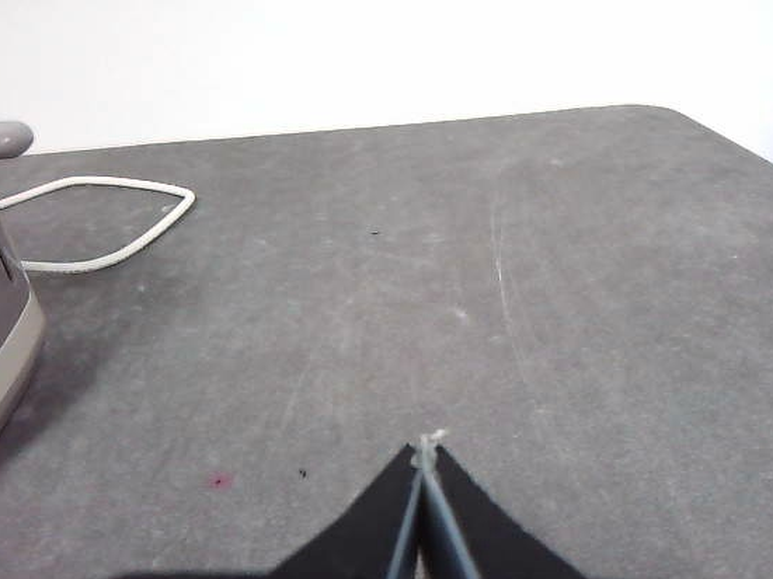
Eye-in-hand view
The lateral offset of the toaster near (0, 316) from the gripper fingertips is 8.0 in to the left.
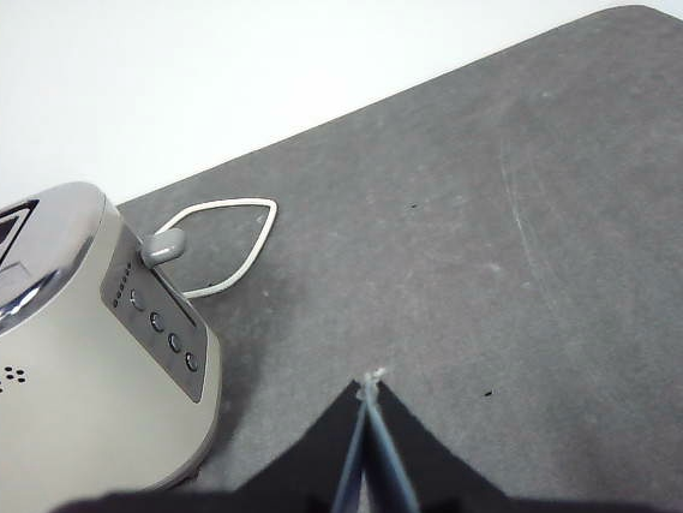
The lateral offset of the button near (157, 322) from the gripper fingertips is 5.5 in to the left.
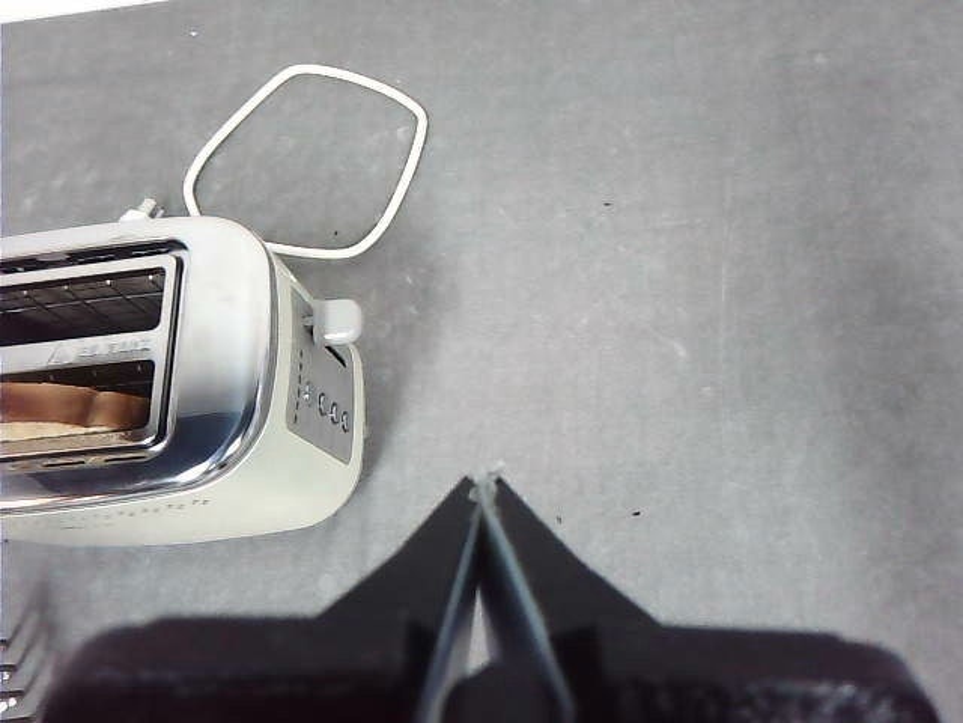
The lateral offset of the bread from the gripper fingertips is 7.5 in to the left.
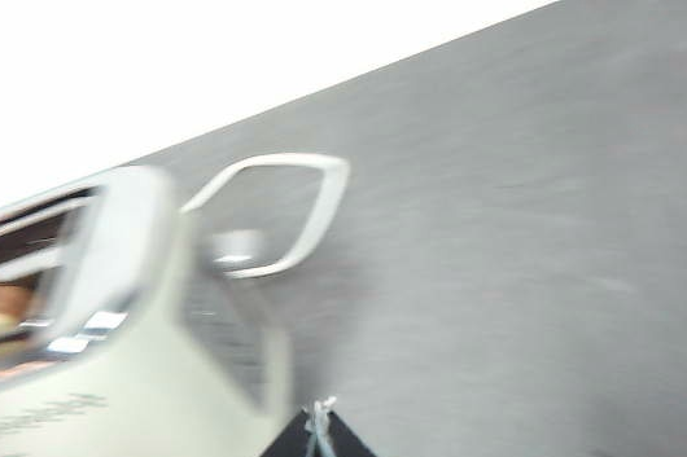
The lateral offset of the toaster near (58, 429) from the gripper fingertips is 5.3 in to the left.
